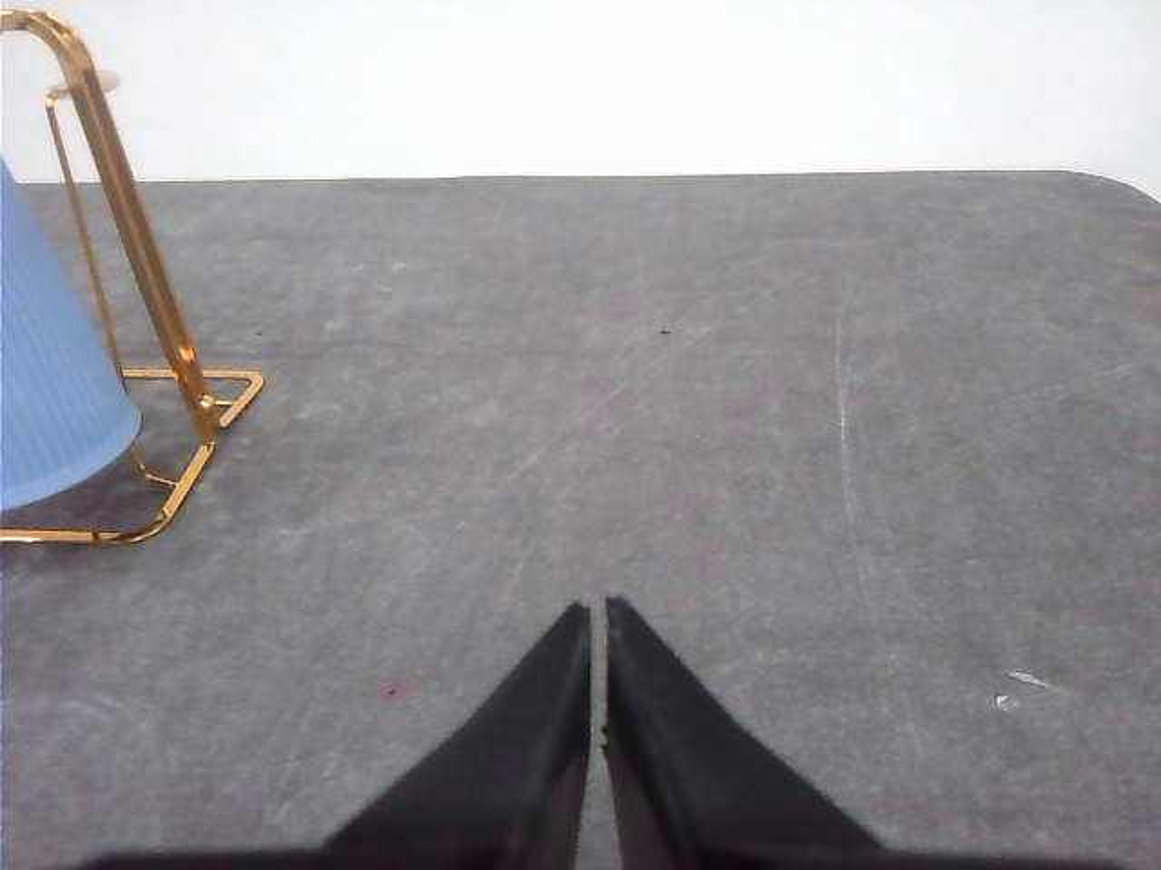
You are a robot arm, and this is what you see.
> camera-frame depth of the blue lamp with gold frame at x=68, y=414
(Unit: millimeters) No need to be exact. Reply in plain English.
Close to 267 millimetres.
